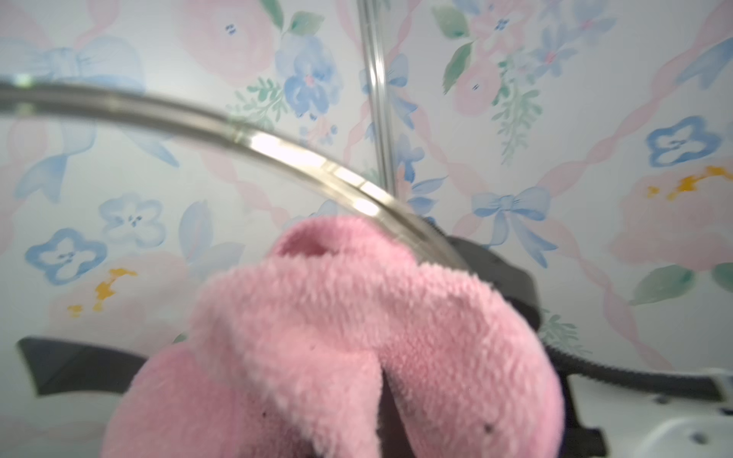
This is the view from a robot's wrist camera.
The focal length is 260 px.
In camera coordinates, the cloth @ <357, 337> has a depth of 6.4 cm.
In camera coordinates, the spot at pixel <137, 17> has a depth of 33.6 cm.
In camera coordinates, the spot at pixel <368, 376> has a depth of 6.4 cm.
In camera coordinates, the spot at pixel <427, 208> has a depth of 66.8 cm.
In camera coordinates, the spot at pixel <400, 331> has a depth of 6.5 cm.
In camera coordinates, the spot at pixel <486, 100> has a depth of 50.1 cm.
